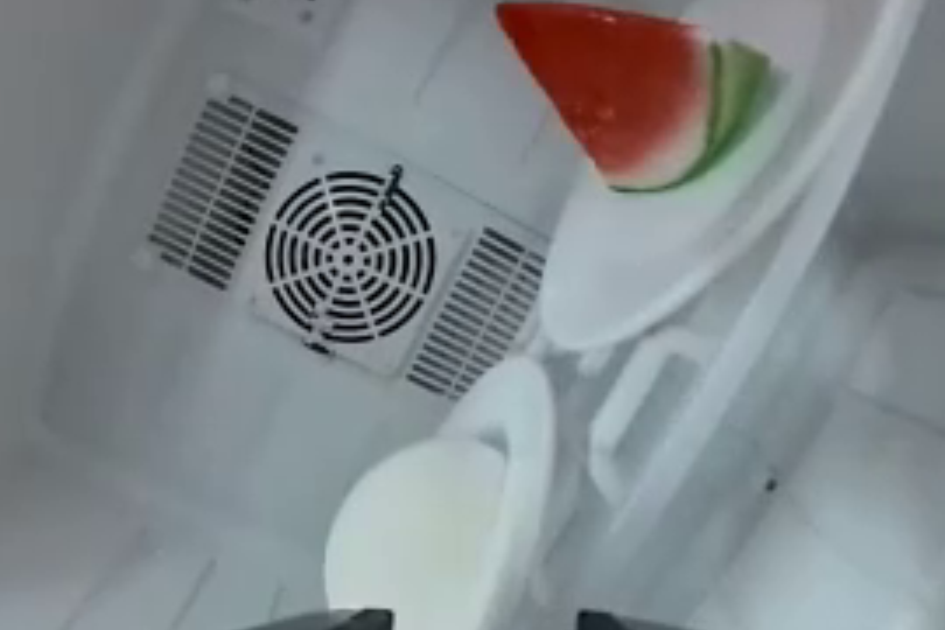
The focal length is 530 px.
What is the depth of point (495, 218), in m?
0.252
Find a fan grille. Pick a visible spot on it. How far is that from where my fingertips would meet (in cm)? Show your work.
Where the fingertips would meet: at (447, 613), depth ≈ 10.7 cm
Fan grille: at (348, 239), depth ≈ 24.2 cm
Ahead = object depth - fingertip depth = 24.2 - 10.7 = 13.5 cm
Right of the fingertips ≈ -5.5 cm
Down from the fingertips ≈ -11.2 cm
Straight-line distance = √(ahead² + right² + down²) = √(13.5² + (-5.5)² + (-11.2)²) = 18.4 cm
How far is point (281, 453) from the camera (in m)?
0.273
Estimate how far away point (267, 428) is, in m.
0.268
